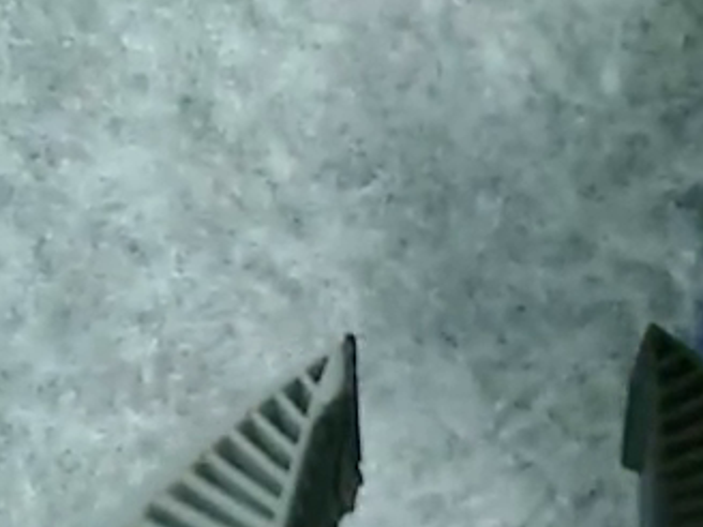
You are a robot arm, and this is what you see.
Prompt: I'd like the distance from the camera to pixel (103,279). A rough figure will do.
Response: Maybe 15 cm.

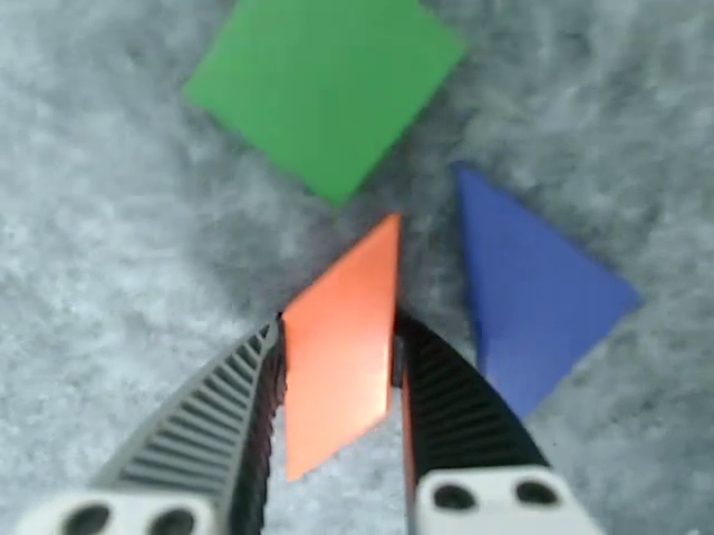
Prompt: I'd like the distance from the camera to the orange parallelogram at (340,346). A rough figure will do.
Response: Maybe 12 cm.

